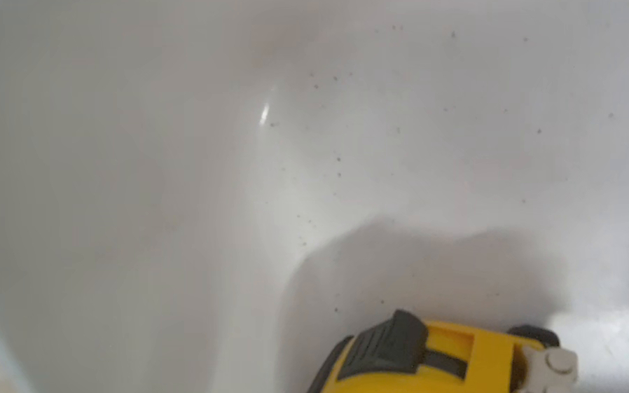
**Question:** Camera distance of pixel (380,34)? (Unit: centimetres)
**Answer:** 10.2 cm

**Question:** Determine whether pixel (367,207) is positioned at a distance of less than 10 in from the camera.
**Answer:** Yep

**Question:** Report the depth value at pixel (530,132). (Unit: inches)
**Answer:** 3.7 in

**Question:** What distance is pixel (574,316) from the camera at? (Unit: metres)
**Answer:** 0.105 m

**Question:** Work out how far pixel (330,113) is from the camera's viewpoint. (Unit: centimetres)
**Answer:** 11.6 cm

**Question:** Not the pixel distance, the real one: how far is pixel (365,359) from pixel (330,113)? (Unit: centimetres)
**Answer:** 5.5 cm

